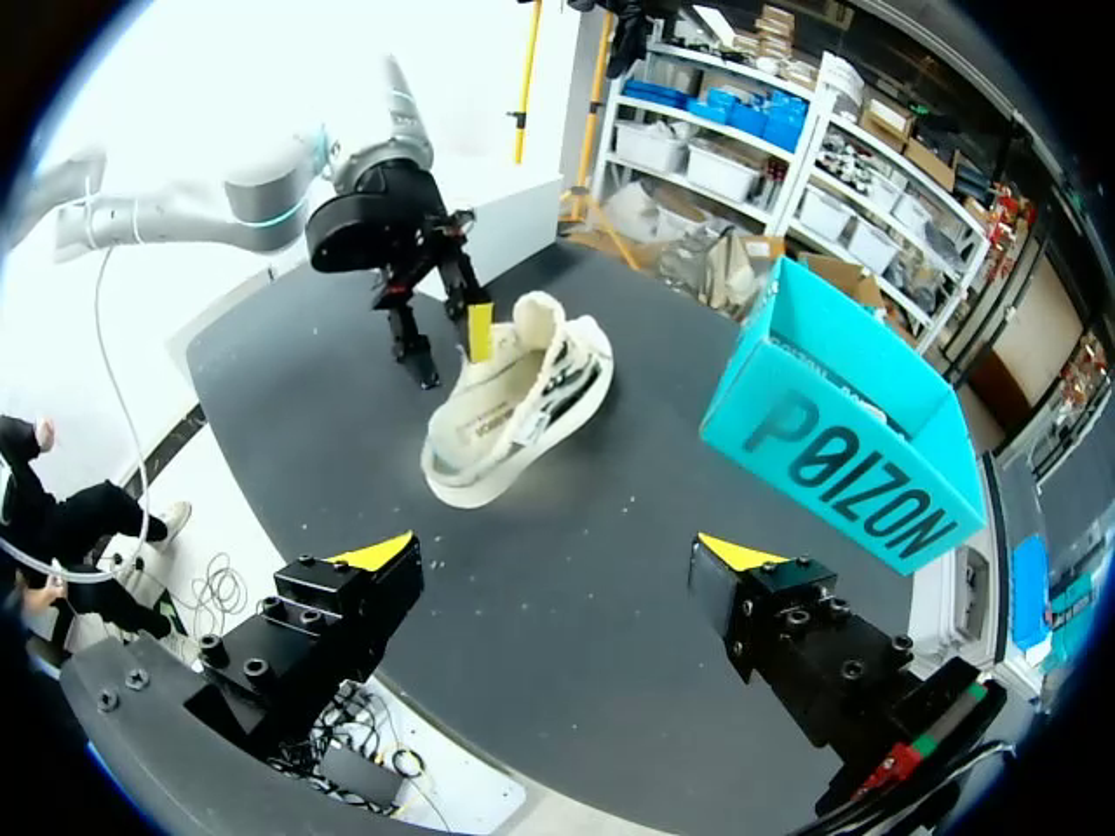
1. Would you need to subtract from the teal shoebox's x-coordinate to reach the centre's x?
yes
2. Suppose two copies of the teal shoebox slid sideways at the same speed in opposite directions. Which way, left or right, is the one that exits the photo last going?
left
